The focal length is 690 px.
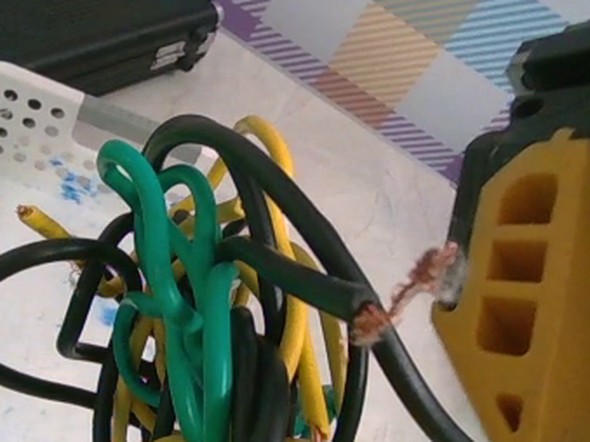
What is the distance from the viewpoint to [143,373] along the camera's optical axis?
0.11 meters

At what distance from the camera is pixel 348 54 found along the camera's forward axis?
0.74m

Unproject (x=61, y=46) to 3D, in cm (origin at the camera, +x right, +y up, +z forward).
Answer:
(-16.0, 12.0, 45.8)

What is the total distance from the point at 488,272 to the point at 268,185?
0.05m

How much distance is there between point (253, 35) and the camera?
2.488ft

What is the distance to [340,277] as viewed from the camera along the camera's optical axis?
79 millimetres

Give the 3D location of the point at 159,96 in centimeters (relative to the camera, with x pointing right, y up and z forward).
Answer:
(-11.5, 10.5, 57.3)

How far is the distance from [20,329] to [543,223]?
1.113 feet

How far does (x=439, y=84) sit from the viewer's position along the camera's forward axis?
729 mm

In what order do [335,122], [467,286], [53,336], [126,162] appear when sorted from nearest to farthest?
[126,162], [467,286], [53,336], [335,122]

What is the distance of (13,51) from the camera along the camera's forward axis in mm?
433

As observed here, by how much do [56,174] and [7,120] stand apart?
0.161ft

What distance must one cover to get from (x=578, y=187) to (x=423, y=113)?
0.65m

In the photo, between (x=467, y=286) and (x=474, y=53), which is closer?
(x=467, y=286)

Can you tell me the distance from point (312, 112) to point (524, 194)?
1.793ft

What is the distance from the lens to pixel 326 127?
66.0 centimetres

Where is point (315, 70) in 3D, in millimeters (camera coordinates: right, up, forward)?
(22, 166, 761)

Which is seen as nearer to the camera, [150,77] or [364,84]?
[150,77]

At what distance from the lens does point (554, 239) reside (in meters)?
0.12

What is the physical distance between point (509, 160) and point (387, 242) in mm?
471

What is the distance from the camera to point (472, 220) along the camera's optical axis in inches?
5.21

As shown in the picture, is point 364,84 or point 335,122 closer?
point 335,122

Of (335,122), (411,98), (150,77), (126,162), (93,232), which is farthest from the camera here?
(411,98)
